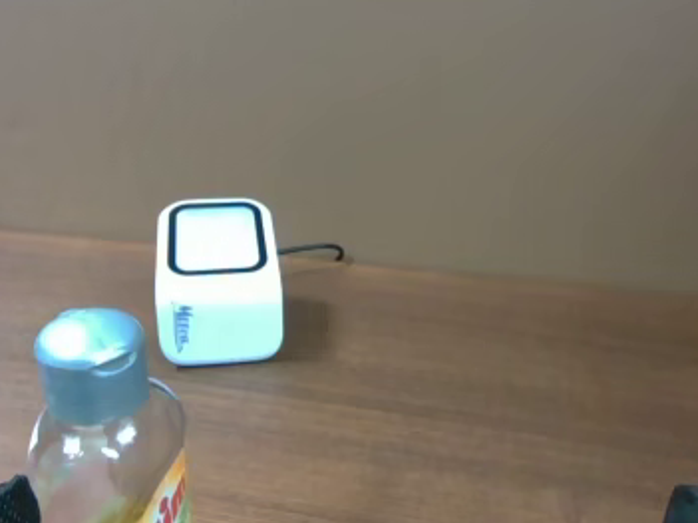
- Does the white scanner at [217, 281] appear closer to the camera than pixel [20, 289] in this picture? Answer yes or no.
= Yes
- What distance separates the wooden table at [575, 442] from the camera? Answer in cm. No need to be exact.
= 40
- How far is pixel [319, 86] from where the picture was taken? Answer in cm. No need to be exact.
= 58
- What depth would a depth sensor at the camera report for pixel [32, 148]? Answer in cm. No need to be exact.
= 66
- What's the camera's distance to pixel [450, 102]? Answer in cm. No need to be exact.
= 57
